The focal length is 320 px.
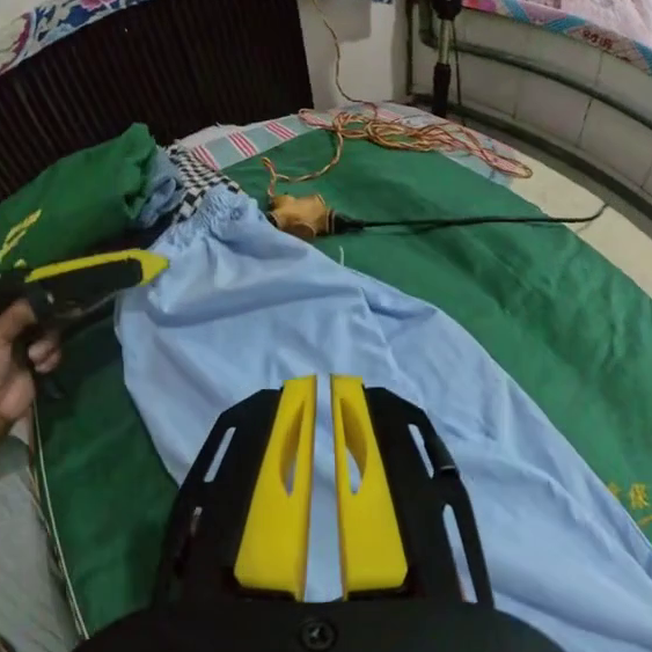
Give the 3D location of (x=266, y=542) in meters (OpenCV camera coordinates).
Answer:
(-0.013, 0.046, 0.059)

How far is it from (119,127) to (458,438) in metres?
1.07

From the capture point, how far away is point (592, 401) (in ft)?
0.96

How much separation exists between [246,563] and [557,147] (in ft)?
4.62

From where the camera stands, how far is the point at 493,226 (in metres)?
0.47

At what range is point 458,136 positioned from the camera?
72.3 cm

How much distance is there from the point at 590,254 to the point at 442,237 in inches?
9.65

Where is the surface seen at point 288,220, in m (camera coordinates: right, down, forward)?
(-0.059, -0.172, 0.522)

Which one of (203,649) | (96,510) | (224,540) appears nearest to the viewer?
(203,649)

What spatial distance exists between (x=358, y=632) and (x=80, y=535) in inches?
15.27

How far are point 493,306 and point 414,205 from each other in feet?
0.77

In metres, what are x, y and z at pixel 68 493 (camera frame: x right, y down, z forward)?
(-0.308, 0.181, 0.278)

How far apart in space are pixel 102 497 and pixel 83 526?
43mm

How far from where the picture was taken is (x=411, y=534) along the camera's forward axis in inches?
2.37

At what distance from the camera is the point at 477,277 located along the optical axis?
1.409 ft

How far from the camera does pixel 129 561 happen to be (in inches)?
9.04

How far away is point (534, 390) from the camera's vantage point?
315 millimetres

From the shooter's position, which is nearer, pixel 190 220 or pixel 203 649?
pixel 203 649

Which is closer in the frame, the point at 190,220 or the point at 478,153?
the point at 190,220

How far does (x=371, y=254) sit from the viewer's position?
1.574 ft

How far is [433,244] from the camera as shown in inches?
18.73

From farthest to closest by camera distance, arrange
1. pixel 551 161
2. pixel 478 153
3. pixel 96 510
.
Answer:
pixel 551 161 → pixel 478 153 → pixel 96 510

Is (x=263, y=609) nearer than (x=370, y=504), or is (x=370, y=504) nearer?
(x=263, y=609)
